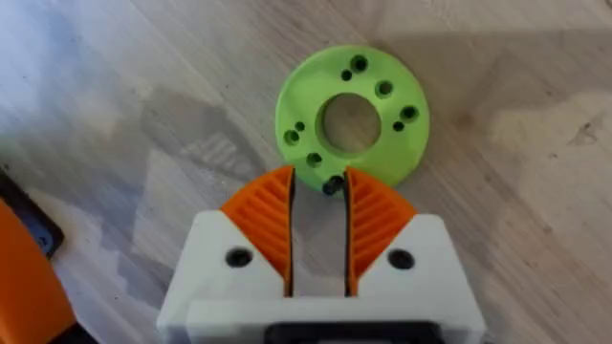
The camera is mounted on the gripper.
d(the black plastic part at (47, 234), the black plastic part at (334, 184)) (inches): 10
